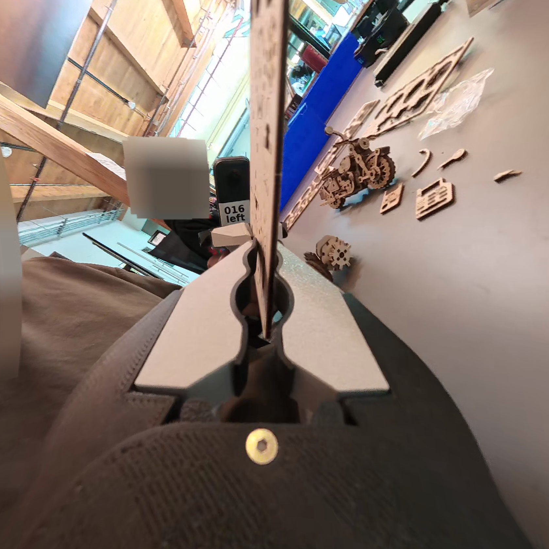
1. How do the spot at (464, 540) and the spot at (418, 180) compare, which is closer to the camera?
the spot at (464, 540)
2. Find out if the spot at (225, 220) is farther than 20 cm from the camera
yes
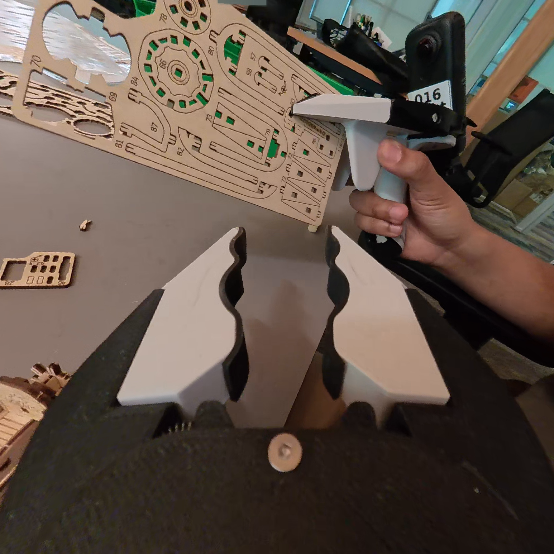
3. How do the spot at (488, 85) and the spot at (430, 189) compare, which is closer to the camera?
the spot at (430, 189)
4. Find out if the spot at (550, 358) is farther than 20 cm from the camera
yes
